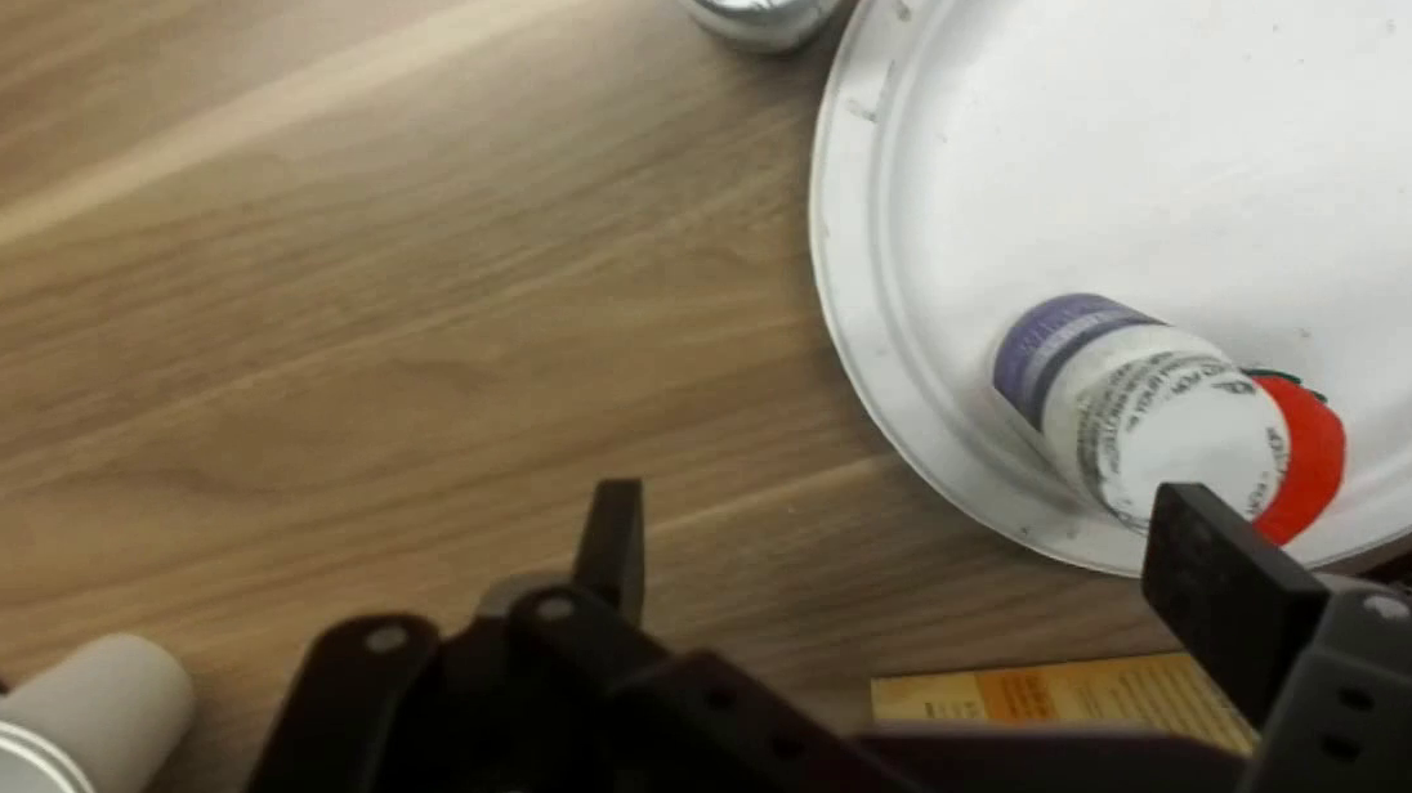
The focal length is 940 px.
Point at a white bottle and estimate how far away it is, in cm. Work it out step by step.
Location: (1125, 395)
Endpoints: (1084, 495), (1194, 336)
Span in pixels = √((1194 − 1084)² + (495 − 336)²) = 193 px
Real span ≈ 4.2 cm
Distance from the camera = focal length × real span / span in pixels = 940 × 4.2 / 193 = 20.5 cm
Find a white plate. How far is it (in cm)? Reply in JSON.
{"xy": [1176, 112], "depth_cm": 25.5}
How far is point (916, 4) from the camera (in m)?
0.245
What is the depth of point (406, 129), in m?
0.275
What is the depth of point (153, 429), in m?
0.308
